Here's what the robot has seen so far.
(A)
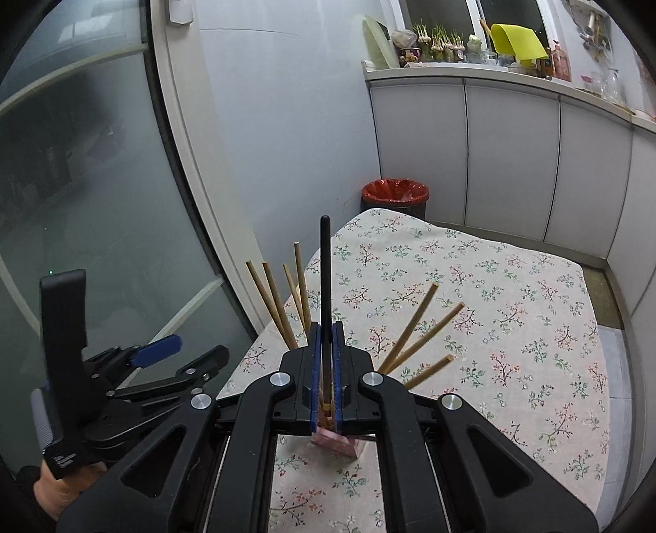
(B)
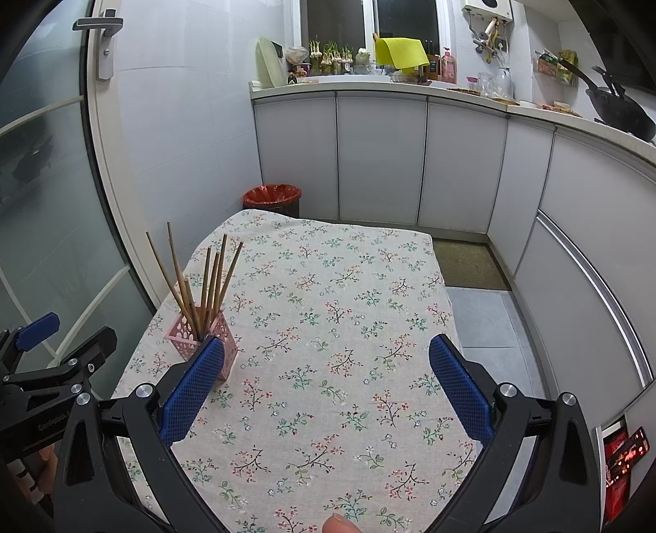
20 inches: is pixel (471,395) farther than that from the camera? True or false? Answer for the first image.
False.

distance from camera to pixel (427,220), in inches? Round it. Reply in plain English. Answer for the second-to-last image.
The scene depth at pixel (427,220) is 43 inches.

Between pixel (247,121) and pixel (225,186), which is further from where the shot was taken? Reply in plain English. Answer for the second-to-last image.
Of pixel (225,186) and pixel (247,121), the camera is farther from pixel (247,121).

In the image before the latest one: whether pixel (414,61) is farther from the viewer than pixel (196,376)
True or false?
True.

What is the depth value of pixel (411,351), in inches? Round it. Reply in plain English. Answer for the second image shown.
The range from the camera to pixel (411,351) is 15 inches.

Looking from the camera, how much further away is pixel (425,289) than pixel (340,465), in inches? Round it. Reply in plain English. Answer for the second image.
Pixel (425,289) is more remote from the camera than pixel (340,465) by 10 inches.

